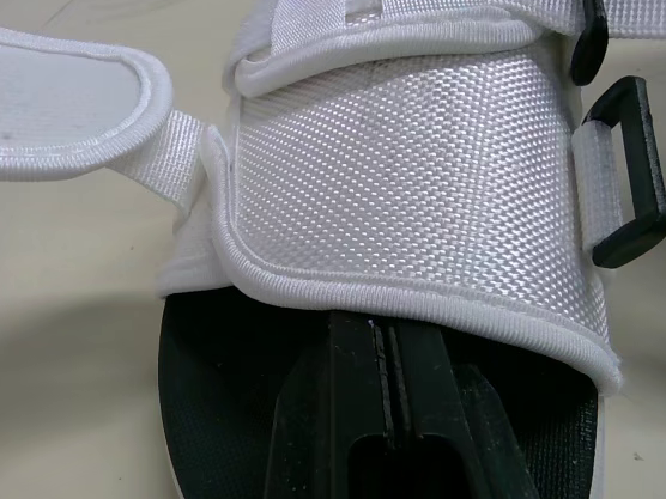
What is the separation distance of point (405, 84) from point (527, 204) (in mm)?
32

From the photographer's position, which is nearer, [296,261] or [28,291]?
[296,261]

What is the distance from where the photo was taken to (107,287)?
149mm

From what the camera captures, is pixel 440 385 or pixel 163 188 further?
pixel 163 188

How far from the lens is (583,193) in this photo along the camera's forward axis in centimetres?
9.2

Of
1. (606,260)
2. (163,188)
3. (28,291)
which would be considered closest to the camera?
(606,260)

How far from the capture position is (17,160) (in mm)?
90

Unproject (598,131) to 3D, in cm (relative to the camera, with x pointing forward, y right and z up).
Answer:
(9.8, 5.5, 2.4)

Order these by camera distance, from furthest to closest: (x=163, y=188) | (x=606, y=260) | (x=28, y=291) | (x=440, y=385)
1. (x=28, y=291)
2. (x=163, y=188)
3. (x=606, y=260)
4. (x=440, y=385)

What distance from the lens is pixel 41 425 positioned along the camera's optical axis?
11.9 cm

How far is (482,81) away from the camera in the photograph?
92 millimetres

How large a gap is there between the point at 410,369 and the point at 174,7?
35.5cm

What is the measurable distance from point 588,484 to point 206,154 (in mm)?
105

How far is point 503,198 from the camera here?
84mm

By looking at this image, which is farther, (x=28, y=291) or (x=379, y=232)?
(x=28, y=291)

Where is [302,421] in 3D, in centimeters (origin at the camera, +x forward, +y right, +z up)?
(6.2, -0.4, -2.3)

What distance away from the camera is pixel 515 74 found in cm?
9.6

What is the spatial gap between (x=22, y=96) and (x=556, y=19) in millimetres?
111

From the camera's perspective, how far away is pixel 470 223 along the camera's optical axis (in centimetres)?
8.0

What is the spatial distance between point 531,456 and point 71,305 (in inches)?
5.33

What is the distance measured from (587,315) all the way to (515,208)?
23mm

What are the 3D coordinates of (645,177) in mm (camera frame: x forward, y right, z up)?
(84, 55, 13)

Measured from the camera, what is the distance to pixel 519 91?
0.10m
